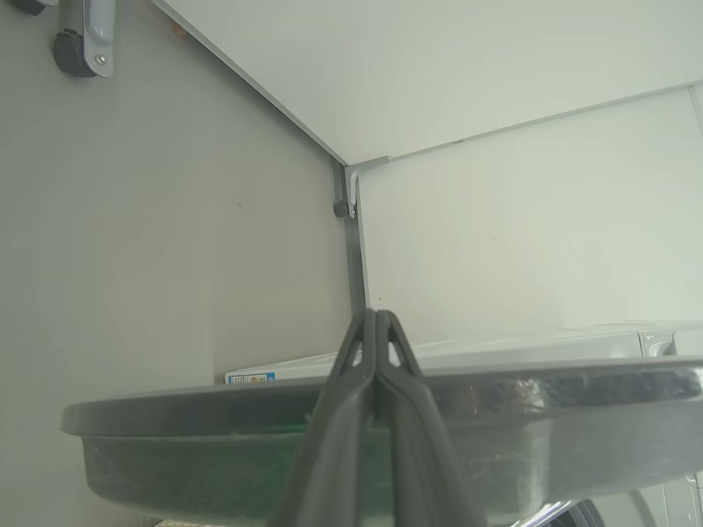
Query: For point <365, 272> and point <529, 34>, whose distance to the camera is larger? Return JSON.
Result: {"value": "point <365, 272>"}
Query: Point <382, 175> or point <496, 102>, farther from camera? Return JSON.
Result: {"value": "point <382, 175>"}
Query: quick q: point <602, 110> under 2000 mm from the cam? Return JSON.
Result: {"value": true}
Query: how far between point <365, 272> and point <496, 102>
(in mm) A rough figure will do. Return JSON.
Result: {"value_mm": 534}
Query: Estimate the camera's range to point <589, 200>. (in mm) A rough figure will do. Return JSON.
Result: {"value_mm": 849}
Query: So is point <422, 189> further from the camera than 1400 mm, would you say? Return JSON.
Result: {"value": false}
